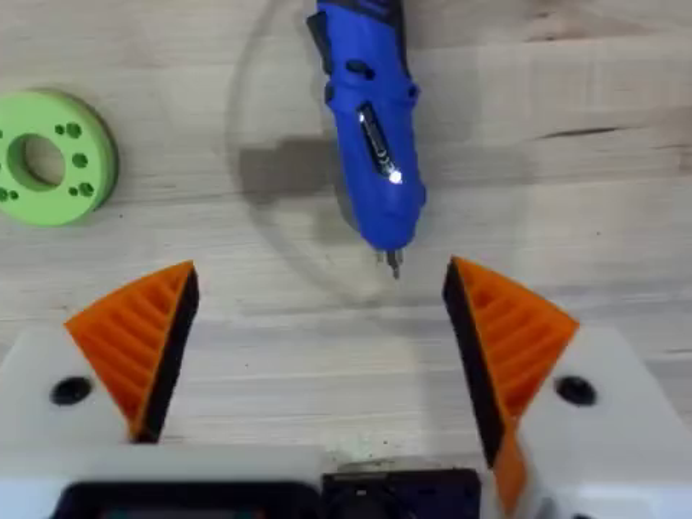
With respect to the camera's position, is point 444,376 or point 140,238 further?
point 444,376

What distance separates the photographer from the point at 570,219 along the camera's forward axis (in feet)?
1.258

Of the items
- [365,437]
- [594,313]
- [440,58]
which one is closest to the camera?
[440,58]

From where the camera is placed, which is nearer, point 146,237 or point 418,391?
point 146,237

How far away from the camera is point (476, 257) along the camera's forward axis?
0.390 metres

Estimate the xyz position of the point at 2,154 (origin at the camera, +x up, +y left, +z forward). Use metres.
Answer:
(0.067, 0.221, 0.324)

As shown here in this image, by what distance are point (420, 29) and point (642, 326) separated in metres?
0.278

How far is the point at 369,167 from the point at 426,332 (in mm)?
152

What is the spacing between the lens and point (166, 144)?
1.143ft

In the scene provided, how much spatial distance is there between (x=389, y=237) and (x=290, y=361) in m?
0.140

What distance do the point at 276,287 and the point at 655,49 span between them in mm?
294

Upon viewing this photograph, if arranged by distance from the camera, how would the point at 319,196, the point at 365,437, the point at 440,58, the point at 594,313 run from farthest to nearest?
the point at 365,437 → the point at 594,313 → the point at 319,196 → the point at 440,58

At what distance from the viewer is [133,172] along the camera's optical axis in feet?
1.159

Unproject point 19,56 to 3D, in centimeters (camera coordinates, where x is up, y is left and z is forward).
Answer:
(13.1, 21.0, 32.3)

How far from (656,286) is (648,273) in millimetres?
13

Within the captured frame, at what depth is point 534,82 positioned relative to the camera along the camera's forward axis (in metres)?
0.348

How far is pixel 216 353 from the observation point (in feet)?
1.338

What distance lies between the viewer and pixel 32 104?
1.032 feet

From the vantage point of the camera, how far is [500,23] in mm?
334

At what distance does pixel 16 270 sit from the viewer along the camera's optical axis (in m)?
0.374

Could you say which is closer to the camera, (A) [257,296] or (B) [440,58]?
(B) [440,58]

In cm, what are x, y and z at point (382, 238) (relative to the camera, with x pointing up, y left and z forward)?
(1.3, -2.3, 33.9)

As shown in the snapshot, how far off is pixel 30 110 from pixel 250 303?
19.4 cm
